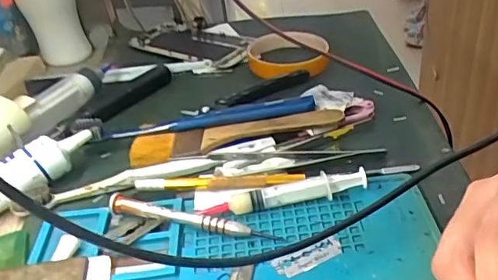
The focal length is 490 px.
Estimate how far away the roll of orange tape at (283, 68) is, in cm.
49.9
